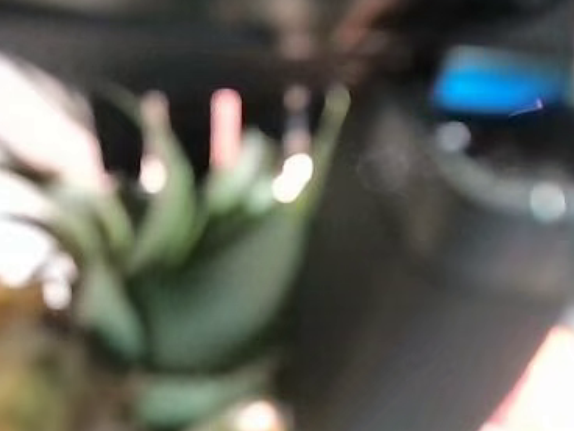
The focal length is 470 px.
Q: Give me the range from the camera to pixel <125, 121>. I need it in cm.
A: Its depth is about 9.8 centimeters.
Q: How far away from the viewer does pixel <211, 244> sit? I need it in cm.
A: I'd say 9.3 centimeters.
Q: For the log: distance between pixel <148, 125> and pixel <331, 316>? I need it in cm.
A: 5.7 centimeters
